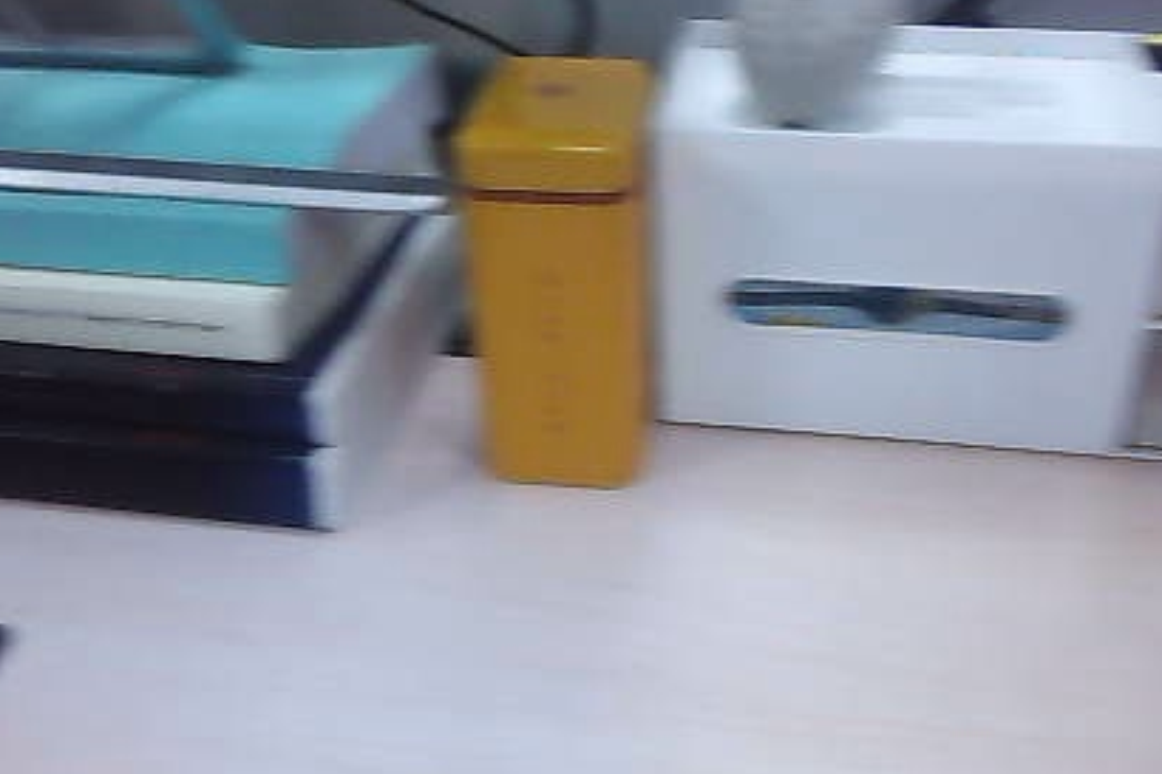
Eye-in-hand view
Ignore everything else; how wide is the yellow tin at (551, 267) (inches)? 2.4 in
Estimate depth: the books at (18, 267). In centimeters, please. 47.7 cm
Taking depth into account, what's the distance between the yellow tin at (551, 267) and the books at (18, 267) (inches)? 8.0 in
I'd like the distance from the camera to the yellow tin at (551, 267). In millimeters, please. 429 mm
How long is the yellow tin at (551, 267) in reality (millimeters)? 152 mm
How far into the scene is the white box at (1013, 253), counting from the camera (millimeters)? 443 mm
